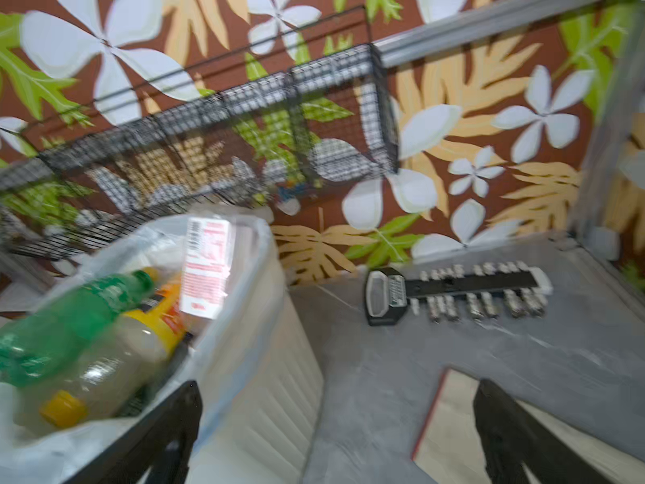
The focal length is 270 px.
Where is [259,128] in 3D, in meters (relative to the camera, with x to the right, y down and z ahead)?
(-0.104, -0.178, 0.460)

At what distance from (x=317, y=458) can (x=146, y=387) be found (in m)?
0.248

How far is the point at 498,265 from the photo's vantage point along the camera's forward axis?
50.5 centimetres

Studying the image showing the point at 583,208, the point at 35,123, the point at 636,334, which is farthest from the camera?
the point at 583,208

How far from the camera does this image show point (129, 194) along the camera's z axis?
54.0 centimetres

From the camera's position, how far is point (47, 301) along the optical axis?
309mm

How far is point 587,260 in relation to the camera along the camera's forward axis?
0.487 m

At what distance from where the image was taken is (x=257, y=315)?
256mm

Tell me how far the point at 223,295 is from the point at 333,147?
12.23 inches

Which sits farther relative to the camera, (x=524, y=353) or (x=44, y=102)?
(x=44, y=102)

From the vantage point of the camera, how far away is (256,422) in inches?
10.60

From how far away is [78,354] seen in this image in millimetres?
267

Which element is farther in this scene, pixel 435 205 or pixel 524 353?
pixel 435 205

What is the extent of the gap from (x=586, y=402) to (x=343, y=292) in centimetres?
40.1

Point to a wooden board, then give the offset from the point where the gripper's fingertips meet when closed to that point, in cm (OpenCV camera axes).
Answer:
(451, 431), offset (16.6, 18.1, 25.4)

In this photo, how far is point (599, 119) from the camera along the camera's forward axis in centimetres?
43.0

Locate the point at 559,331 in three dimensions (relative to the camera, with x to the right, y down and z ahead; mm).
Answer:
(366, 129, 402)

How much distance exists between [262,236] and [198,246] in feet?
0.216
